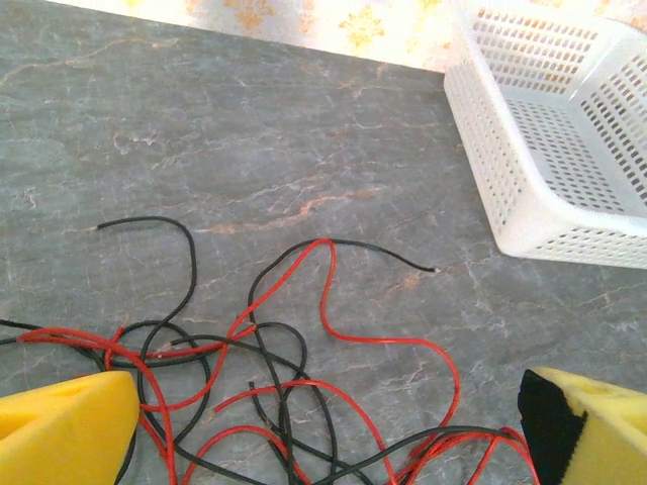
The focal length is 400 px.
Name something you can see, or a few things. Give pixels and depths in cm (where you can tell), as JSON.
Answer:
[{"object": "cables", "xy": [273, 374]}, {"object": "table", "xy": [303, 121], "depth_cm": 43.5}, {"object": "white basket", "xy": [506, 191], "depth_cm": 34.2}]

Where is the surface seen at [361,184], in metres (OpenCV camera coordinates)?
(0.043, -0.059, 0.397)

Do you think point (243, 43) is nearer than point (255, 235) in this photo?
No

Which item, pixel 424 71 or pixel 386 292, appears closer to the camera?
pixel 386 292

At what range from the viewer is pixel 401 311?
1.061 ft

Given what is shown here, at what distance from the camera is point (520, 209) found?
321 mm

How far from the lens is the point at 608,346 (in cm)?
34.2

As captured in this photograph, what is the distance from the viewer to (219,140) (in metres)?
0.395

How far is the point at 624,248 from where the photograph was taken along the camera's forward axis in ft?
1.097

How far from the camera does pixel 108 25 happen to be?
470mm

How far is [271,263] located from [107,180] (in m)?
0.161

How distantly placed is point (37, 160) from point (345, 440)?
1.113ft

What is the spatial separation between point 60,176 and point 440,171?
0.366m

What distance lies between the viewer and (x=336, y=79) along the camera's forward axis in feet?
1.622

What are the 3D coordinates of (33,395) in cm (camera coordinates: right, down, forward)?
(-5.7, 3.1, 7.9)

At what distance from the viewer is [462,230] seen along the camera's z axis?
1.269 ft

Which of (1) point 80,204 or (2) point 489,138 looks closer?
(1) point 80,204

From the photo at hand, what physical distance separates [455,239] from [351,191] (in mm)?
110
